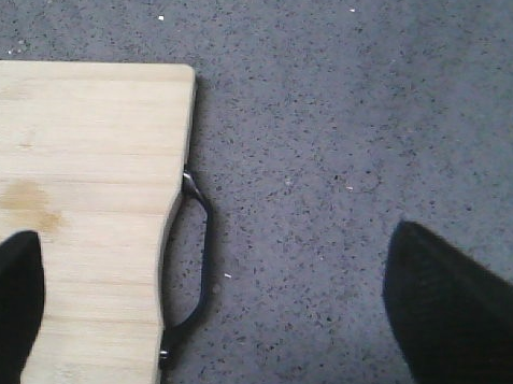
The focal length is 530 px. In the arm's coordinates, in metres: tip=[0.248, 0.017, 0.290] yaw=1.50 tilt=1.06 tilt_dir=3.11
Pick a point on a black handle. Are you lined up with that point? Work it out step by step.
Black handle: at (176, 333)
Where the gripper would land, going straight down: below the image
Gap right in the image ≈ -0.036 m
Gap up in the image ≈ 0.039 m
Image right, in the arm's axes = (cos(yaw), sin(yaw)) = (cos(1.50), sin(1.50)) = (0.071, 0.997)
Image up, in the arm's axes = (-sin(yaw), cos(yaw)) = (-0.997, 0.071)
Move = gap right × image right + gap up × image up = -0.036 × (0.071, 0.997) + 0.039 × (-0.997, 0.071) = (-0.041, -0.033) m
Goal = tip + move = (0.248, 0.017) + (-0.041, -0.033) = (0.207, -0.016) m
Distance to move = √((-0.041)² + (-0.033)²) = 0.053 m
Lined up (within 0.02 m)? 0.053 ≥ 0.02, so no
